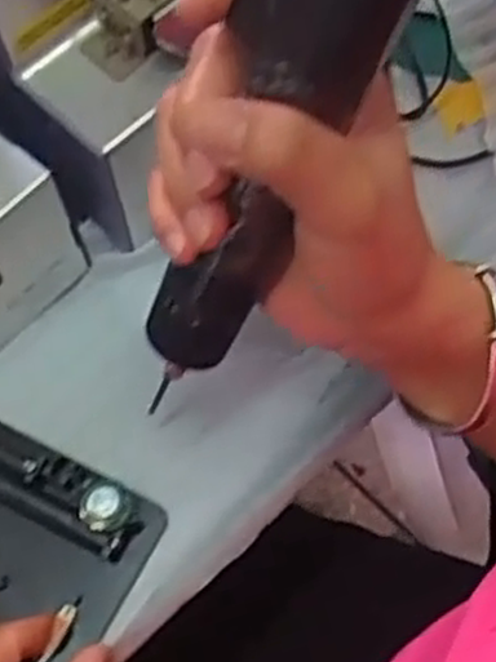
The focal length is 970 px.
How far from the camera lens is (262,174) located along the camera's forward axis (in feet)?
0.962

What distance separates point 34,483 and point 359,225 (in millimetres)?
186

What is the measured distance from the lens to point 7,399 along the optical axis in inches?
17.21

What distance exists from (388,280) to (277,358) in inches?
4.77

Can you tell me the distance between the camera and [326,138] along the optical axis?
28.9 centimetres

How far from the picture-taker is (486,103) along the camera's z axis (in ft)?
1.554

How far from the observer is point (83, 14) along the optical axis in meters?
0.414

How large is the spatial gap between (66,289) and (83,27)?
0.114 m

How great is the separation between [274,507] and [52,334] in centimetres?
13.1

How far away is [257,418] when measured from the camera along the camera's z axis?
43.0 cm

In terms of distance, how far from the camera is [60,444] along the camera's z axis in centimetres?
42.8

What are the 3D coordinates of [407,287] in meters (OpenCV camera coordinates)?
(0.054, -0.014, 0.332)

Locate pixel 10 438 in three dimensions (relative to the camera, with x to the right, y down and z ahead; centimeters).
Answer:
(-10.2, 4.7, 42.3)

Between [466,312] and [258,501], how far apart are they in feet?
0.406

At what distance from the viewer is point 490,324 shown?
36.6 cm

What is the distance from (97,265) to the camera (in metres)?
0.457

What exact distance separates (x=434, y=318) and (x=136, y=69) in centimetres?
16.2

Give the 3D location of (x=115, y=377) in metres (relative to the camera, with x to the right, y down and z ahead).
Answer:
(-0.059, 0.022, 0.442)
